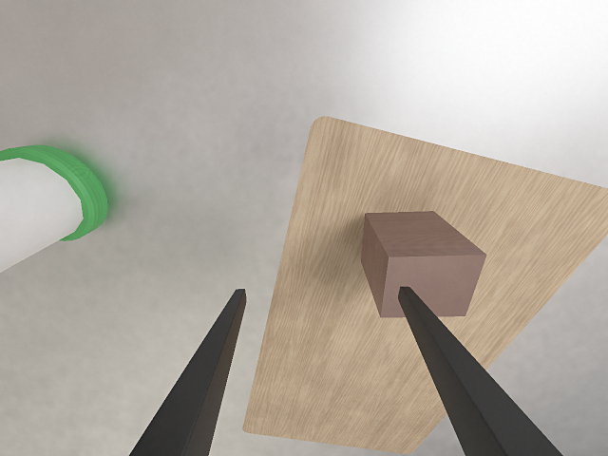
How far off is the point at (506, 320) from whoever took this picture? Approximately 31 centimetres
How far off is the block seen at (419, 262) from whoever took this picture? Approximately 17 centimetres
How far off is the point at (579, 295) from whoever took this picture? Approximately 29 centimetres
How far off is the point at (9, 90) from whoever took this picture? Approximately 20 centimetres
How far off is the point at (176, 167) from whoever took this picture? Approximately 23 centimetres
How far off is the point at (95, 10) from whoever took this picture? Approximately 18 centimetres
